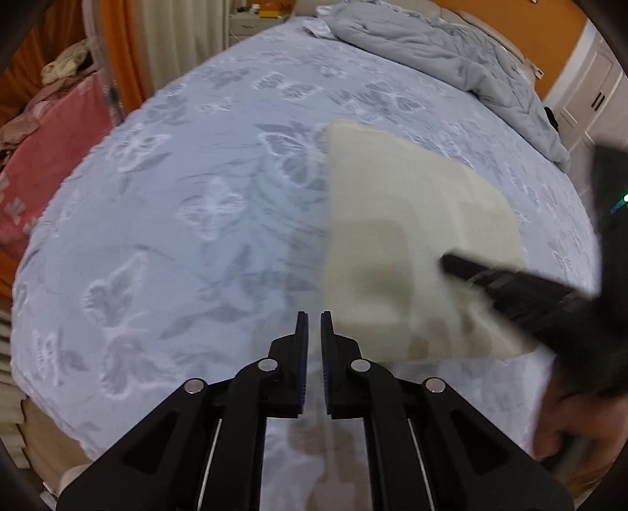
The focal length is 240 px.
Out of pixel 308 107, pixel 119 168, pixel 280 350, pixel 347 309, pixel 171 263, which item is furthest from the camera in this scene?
pixel 308 107

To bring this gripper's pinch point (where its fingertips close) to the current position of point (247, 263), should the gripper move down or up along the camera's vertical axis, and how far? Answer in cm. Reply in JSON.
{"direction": "up", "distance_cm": 2.8}

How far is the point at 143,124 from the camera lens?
27.3 centimetres

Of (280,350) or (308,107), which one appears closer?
(280,350)

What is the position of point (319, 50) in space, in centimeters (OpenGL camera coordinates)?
(2.0, 62.3, -53.8)

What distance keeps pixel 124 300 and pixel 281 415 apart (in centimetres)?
19.5

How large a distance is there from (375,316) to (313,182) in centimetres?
17.4

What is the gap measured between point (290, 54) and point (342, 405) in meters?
0.712

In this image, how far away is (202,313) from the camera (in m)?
0.182

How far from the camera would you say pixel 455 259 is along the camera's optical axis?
0.156 m

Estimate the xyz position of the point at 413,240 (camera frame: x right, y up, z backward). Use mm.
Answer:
(71, 11, -161)

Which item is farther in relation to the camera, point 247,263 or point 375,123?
point 375,123

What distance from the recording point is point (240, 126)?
0.958 ft

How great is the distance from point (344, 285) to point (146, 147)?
317 mm

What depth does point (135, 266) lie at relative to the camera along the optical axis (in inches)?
7.31

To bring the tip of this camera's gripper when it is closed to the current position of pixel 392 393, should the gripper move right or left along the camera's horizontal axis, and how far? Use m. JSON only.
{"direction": "right", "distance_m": 0.024}

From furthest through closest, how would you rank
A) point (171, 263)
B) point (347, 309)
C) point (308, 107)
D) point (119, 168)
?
point (308, 107), point (119, 168), point (171, 263), point (347, 309)

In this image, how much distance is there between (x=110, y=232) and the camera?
193 mm

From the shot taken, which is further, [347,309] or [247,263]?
[247,263]

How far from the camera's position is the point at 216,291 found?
0.193 metres

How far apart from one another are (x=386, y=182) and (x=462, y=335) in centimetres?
13.6

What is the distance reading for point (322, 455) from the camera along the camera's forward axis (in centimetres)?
14.7

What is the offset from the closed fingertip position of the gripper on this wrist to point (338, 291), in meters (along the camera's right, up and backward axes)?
(0.016, 0.012, -0.023)

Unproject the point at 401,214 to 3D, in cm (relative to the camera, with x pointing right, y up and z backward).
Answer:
(6.6, 3.1, -17.1)

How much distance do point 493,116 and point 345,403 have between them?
109.4cm

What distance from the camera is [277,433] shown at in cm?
15.1

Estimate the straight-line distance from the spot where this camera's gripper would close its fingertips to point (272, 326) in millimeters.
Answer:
71
